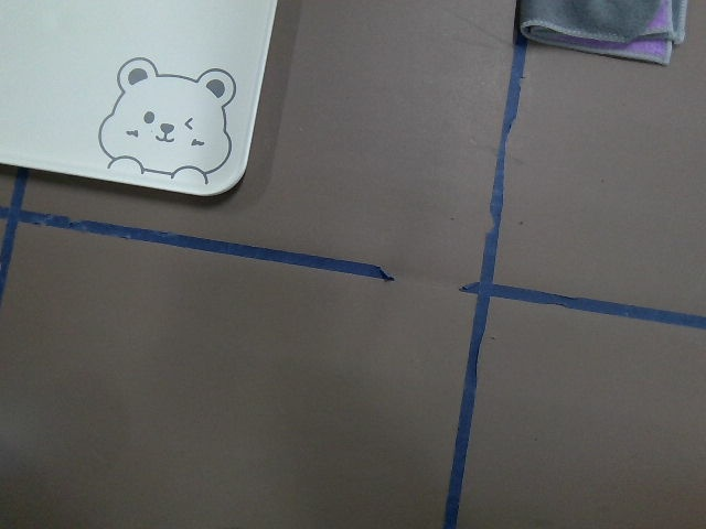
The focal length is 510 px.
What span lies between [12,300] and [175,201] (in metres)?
0.158

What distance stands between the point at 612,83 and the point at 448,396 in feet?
0.949

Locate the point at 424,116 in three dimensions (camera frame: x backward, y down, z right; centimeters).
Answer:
(-42.2, -12.1, 5.8)

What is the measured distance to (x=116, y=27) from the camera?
1.434 feet

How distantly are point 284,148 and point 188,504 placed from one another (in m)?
0.296

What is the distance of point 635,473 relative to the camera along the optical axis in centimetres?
39.3

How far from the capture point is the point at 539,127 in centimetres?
41.8

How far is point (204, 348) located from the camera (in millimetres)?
412

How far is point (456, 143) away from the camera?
41.9cm

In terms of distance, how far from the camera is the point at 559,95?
420 mm

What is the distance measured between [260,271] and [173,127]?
14.3 centimetres

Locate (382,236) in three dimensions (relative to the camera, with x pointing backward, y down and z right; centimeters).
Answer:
(-41.5, -2.2, 2.3)

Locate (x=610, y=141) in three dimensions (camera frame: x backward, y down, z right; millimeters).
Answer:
(-415, -99, 209)

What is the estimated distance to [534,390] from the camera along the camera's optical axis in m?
0.401

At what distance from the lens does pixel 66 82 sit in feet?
1.425

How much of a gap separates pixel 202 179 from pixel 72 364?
0.605ft

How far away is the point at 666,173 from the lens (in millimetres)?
411

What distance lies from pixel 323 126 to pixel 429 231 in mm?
124
